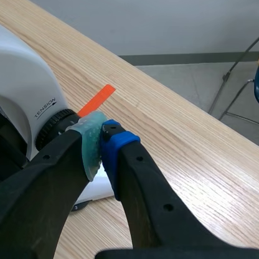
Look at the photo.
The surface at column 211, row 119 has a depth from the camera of 43 cm.
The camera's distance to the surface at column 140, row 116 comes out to 42 cm.
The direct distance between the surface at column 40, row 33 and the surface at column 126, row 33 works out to 75 cm.
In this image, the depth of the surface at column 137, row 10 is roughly 106 cm.
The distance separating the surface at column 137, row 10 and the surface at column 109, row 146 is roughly 109 cm.
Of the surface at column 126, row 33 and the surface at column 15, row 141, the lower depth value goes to the surface at column 15, row 141.
